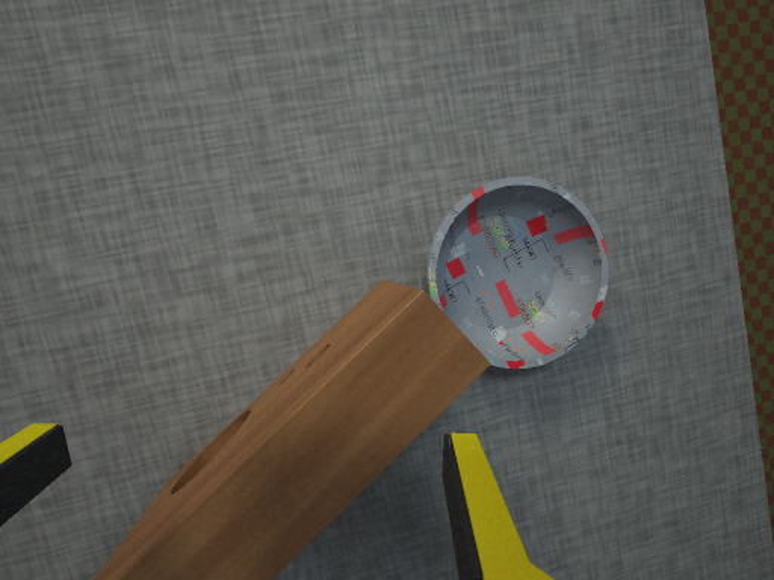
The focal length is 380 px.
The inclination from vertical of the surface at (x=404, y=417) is 90°.
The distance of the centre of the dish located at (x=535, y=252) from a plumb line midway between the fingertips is 14 centimeters.
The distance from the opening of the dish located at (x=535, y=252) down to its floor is 3 centimeters.
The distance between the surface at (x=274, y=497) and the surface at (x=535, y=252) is 20 centimeters.
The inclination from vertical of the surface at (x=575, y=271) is 35°.
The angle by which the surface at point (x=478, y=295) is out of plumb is 90°.
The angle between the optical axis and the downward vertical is 9°.
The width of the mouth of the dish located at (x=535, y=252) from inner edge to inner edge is 10 centimeters.
